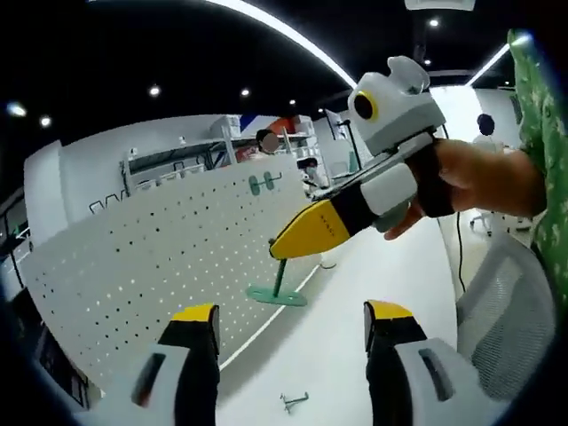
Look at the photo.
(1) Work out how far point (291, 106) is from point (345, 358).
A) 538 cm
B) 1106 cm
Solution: A
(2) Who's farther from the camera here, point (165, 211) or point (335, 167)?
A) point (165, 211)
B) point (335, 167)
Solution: B
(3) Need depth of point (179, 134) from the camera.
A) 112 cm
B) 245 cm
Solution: B
